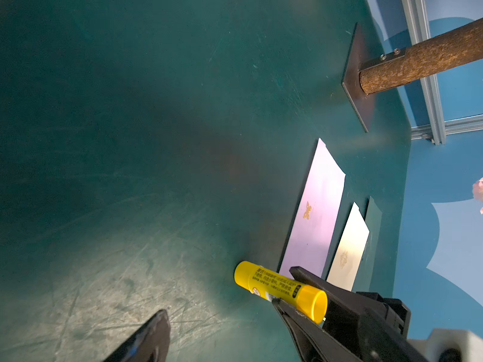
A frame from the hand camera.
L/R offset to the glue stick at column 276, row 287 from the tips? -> Right 1.1 cm
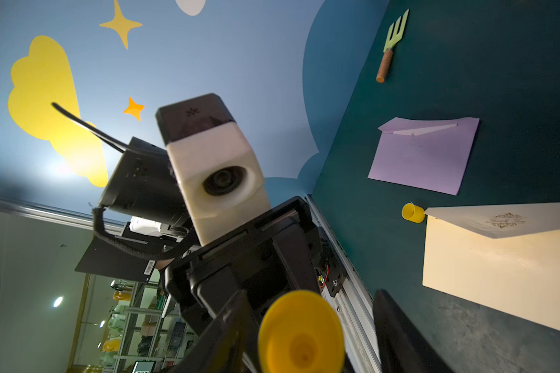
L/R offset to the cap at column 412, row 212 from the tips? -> Right 17.3 cm
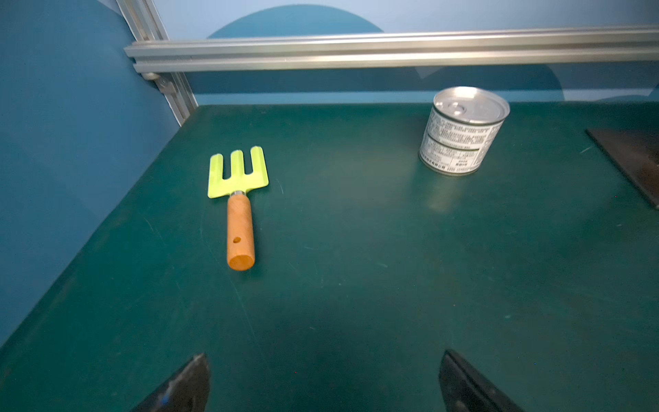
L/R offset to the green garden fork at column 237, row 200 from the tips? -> Left 8.9 cm
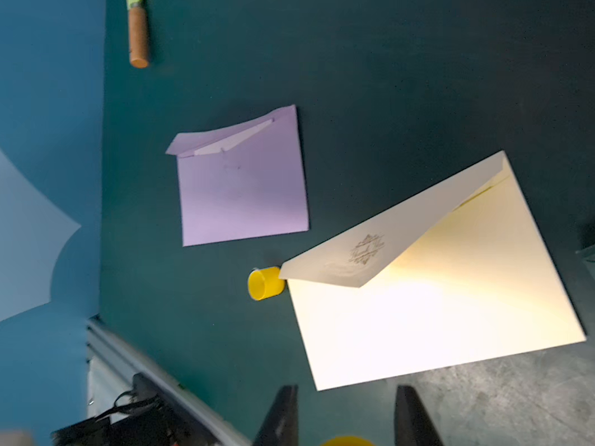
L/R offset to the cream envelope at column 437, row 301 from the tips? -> Right 6.6 cm
